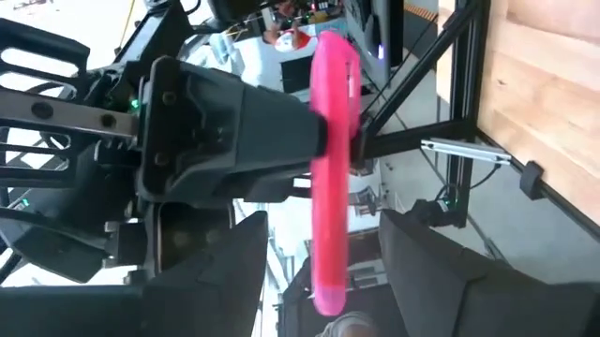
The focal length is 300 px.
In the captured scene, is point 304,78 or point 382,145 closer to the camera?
point 382,145

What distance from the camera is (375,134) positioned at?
592 mm

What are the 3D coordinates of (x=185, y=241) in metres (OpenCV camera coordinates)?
(-0.060, 0.038, 0.163)

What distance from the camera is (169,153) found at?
12.4 centimetres

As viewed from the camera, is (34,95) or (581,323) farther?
(34,95)

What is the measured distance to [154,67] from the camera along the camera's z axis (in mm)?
119

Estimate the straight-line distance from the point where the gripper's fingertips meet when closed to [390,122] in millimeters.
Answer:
543

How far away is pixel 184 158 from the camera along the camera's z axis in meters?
0.125

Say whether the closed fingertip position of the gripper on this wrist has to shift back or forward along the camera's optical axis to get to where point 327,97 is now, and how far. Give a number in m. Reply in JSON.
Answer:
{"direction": "back", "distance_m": 0.019}

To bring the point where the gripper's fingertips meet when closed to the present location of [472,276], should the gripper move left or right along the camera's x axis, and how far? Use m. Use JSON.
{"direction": "right", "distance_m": 0.026}

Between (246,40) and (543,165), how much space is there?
195.73 inches

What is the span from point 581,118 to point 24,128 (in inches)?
19.63

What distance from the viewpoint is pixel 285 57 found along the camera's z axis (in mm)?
4825

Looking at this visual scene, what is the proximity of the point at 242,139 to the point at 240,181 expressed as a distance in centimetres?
4.4

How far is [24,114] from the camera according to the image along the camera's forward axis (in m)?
0.106

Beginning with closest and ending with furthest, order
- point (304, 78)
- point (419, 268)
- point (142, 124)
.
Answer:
point (419, 268) < point (142, 124) < point (304, 78)

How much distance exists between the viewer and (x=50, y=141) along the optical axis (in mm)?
123

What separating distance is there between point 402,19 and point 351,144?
34.11 inches

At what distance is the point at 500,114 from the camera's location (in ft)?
1.654

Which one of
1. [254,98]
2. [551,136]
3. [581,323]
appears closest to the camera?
[581,323]

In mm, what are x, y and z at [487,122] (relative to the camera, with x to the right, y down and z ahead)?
(345, -88, 547)

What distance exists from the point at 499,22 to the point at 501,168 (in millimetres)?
237

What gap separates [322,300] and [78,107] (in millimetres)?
115

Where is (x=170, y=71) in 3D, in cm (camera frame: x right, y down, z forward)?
(-5.1, -4.0, 12.1)

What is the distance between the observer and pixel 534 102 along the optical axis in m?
0.418

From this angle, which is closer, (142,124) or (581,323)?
(581,323)

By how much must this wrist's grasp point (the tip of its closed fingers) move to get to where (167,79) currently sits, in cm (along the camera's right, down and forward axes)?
(-6.3, -5.5, 1.2)
